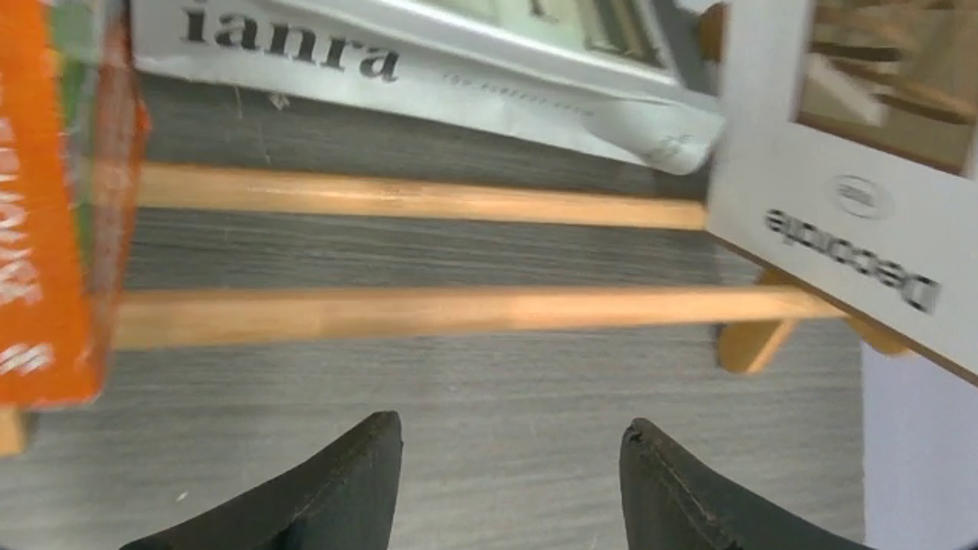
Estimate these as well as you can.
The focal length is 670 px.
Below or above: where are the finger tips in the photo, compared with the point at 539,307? below
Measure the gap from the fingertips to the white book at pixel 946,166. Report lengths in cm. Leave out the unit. 18.2
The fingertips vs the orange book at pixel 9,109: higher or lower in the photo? lower
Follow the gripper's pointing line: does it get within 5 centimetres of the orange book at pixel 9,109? no
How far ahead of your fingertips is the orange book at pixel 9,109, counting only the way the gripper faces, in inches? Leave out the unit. 0.3
